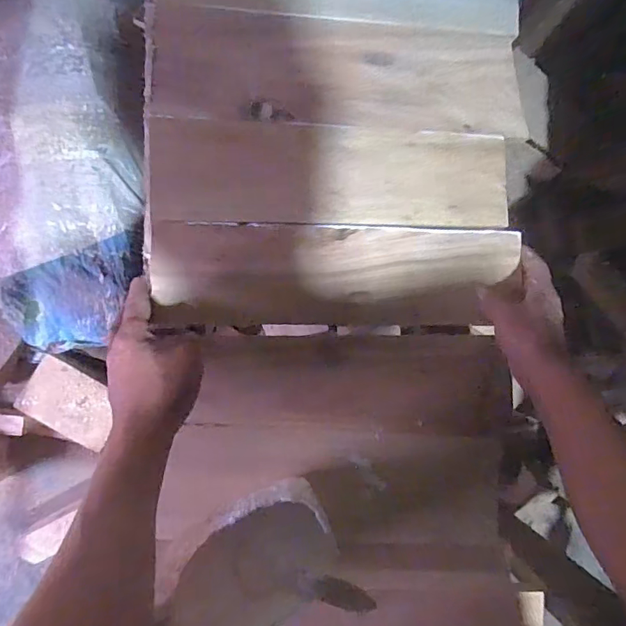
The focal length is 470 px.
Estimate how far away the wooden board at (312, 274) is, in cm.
50.7
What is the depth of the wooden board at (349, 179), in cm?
50.2
